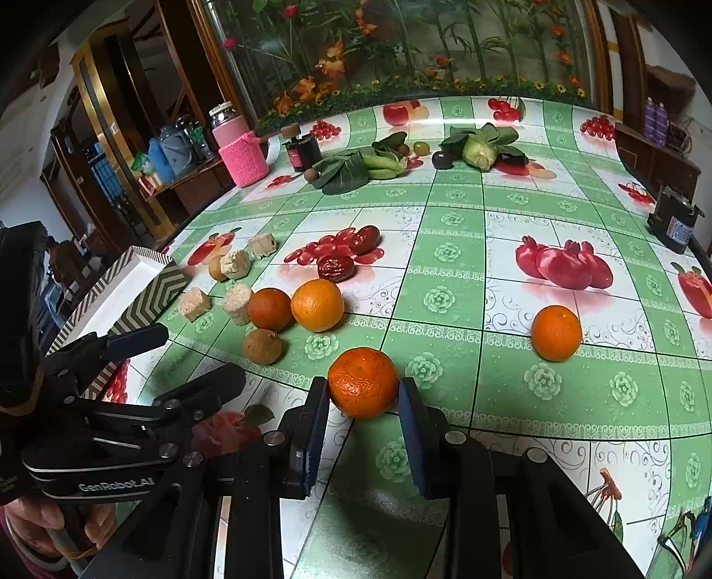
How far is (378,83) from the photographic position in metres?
0.913

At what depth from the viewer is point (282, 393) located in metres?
0.157

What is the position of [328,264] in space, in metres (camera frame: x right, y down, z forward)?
(-0.023, -0.039, 0.203)

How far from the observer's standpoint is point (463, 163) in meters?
0.318

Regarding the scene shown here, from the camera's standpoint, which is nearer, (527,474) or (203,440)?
(527,474)

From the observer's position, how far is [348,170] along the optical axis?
31.4cm

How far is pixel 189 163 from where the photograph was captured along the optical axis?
1208mm

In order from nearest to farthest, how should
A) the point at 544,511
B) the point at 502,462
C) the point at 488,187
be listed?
the point at 544,511, the point at 502,462, the point at 488,187

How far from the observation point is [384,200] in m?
0.280

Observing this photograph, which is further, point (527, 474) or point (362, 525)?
point (362, 525)

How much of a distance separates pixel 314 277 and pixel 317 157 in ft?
1.080

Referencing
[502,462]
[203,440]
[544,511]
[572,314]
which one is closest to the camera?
[544,511]

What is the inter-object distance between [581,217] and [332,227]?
0.862ft

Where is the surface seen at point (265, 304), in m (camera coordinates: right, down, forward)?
(-0.062, -0.008, 0.176)

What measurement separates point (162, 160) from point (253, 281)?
5.754 ft

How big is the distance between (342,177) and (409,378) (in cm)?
29.4

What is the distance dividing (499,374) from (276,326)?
0.468 feet

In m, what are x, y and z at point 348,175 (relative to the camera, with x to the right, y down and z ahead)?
(-0.012, -0.180, 0.317)

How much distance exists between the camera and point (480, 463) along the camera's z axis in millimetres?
63

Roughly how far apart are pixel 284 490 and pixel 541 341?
13.8 cm

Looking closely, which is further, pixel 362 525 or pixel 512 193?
pixel 512 193

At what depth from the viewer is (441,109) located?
0.388m

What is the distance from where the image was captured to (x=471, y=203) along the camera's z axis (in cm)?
24.2
